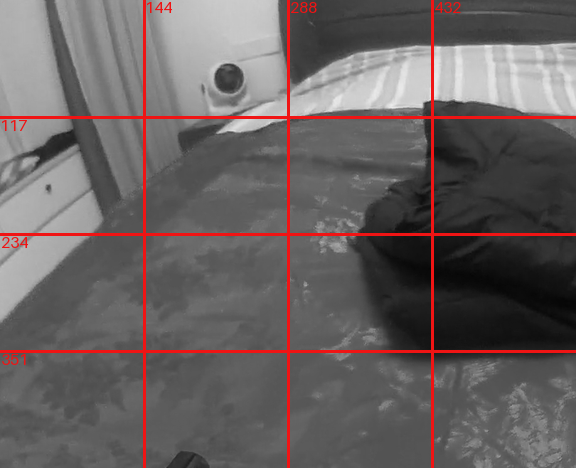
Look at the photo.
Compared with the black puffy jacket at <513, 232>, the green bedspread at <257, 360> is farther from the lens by 91 mm.
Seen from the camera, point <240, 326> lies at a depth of 498 mm.
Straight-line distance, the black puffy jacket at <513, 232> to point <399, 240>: 106 mm.
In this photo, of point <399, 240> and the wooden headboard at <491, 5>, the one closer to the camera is point <399, 240>.
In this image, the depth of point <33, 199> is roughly 1664 mm.
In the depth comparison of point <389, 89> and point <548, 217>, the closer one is point <548, 217>.
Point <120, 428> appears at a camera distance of 408 mm.
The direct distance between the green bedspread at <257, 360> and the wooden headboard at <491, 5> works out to 1729 mm.
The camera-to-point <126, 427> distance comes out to 407 mm.
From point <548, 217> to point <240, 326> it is 349 mm.
